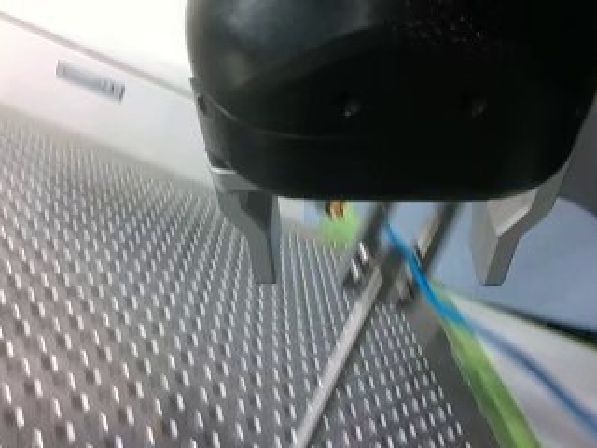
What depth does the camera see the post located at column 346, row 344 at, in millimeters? Somewhere near 218 mm.
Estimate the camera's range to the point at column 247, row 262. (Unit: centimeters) 49.1 cm from the camera.
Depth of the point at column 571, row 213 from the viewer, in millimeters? The camera is 1101 mm from the point at column 571, row 213.
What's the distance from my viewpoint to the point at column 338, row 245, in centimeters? It's 66.2 cm away.
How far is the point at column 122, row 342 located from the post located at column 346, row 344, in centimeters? 14.4 cm or so.
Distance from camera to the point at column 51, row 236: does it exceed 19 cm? yes
